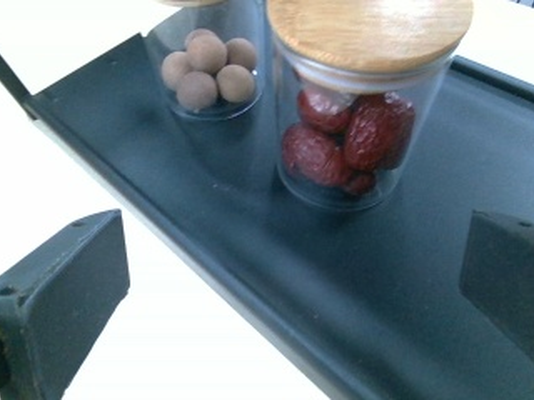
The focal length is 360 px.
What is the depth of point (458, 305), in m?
0.149
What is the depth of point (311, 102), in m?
0.135
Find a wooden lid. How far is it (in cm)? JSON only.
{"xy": [382, 37], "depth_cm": 10.9}
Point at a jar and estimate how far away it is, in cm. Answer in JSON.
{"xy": [206, 44], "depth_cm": 17.2}
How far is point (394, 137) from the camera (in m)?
0.142
